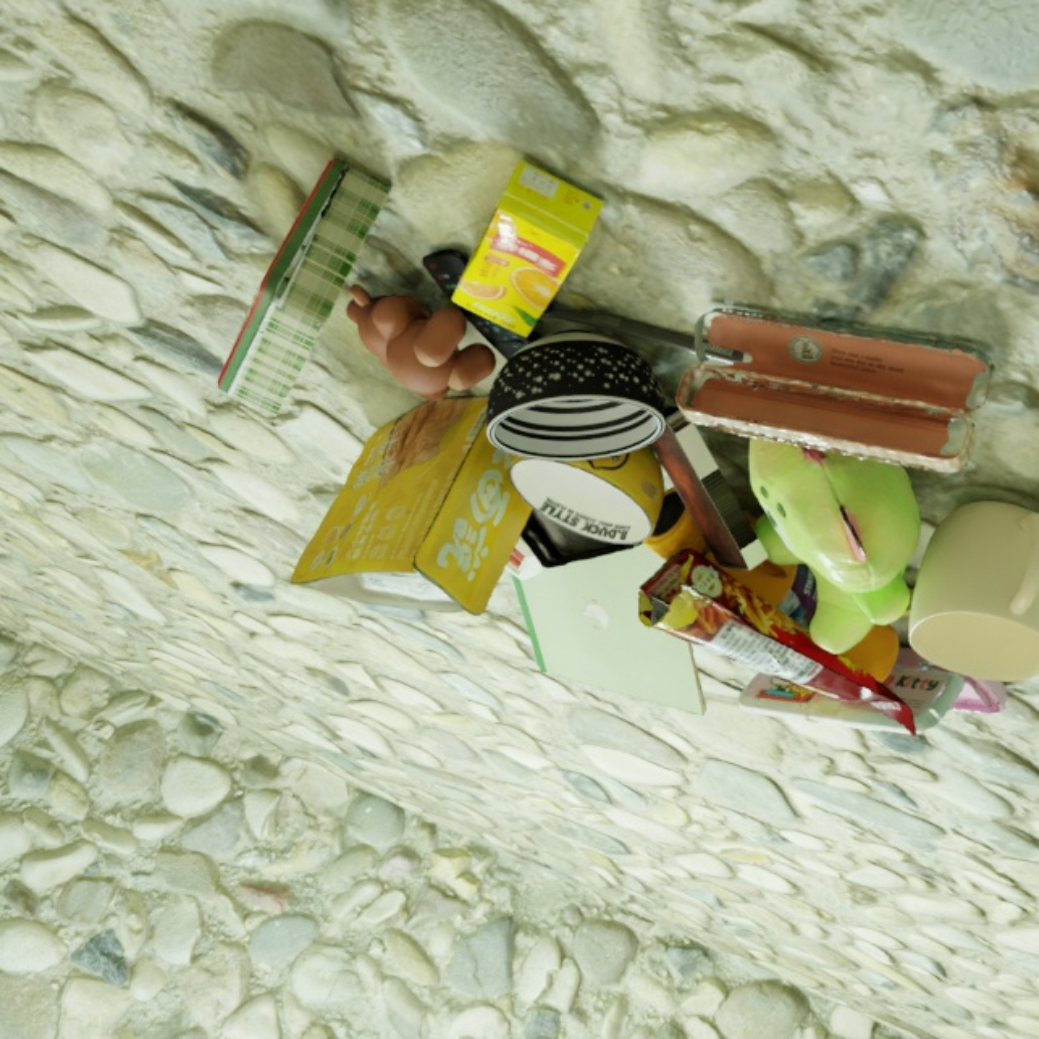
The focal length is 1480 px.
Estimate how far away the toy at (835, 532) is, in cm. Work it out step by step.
Edges: (834, 451), (834, 652)
Actual size ≈ 13.5 cm
Apparent size = 652 - 451 = 201 px
Distance = focal length · actual size / apparent size = 1480 · 13.5 / 201 = 99.4 cm
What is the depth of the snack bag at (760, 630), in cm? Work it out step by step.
Edges: (638, 595), (912, 710)
Actual size ≈ 22.1 cm
Apparent size = √((912 - 638)² + (710 - 595)²) = 297 px
Distance = focal length · actual size / apparent size = 1480 · 22.1 / 297 = 110.1 cm
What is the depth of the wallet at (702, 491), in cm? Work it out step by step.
Edges: (667, 419), (753, 565)
Actual size ≈ 12.0 cm
Apparent size = √((753 - 667)² + (565 - 419)²) = 169 px
Distance = focal length · actual size / apparent size = 1480 · 12.0 / 169 = 105.1 cm
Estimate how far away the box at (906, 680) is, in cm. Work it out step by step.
Edges: (741, 692), (1004, 702)
Actual size ≈ 22.5 cm
Apparent size = √((1004 - 741)² + (702 - 692)²) = 263 px
Distance = focal length · actual size / apparent size = 1480 · 22.5 / 263 = 126.6 cm
